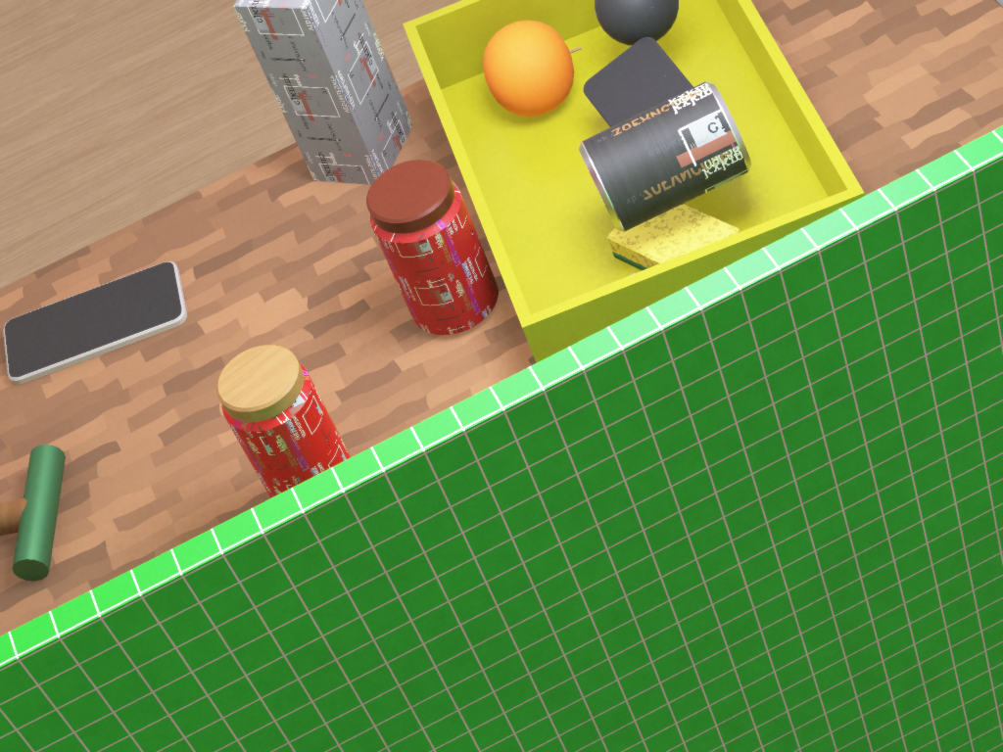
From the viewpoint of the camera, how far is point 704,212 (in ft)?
5.682

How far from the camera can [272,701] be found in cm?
128.8

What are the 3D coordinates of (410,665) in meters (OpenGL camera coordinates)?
(-0.053, -0.168, -1.315)

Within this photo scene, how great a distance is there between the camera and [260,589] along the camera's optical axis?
4.020 feet

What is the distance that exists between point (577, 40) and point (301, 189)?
26.5 centimetres

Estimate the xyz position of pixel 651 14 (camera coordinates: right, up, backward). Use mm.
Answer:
(117, 282, -1760)

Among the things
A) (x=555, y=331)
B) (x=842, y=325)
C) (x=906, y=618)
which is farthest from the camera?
(x=555, y=331)

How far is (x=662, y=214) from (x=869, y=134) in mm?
178

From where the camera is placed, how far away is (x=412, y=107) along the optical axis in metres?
1.912

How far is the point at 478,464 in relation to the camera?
122.8 cm

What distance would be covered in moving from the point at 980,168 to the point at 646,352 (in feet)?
0.683

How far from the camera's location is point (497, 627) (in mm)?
1323

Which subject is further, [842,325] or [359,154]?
[359,154]

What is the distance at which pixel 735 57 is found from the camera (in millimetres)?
1839

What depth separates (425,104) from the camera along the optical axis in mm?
1910

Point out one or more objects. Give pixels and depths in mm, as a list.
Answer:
- jar [278, 417]: 1544 mm
- can [665, 156]: 1634 mm

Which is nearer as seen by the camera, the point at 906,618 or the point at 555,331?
the point at 906,618

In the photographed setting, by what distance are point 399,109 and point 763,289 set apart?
704 mm
